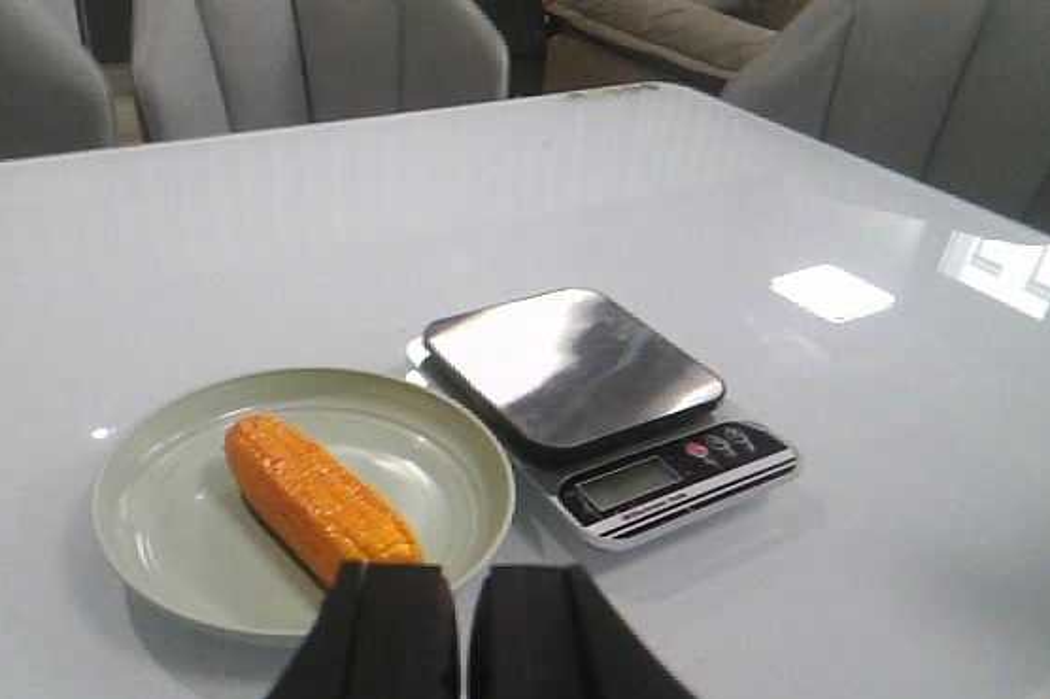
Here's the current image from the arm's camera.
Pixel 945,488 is 0 millimetres above the table.
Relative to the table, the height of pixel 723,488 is 24 millimetres.
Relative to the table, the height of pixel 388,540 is 47 millimetres.
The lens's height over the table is 321 millimetres.
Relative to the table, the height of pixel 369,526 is 48 millimetres.
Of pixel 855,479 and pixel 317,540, pixel 317,540 is higher.
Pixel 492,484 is 25 millimetres above the table.
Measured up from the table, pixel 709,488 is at 24 millimetres.
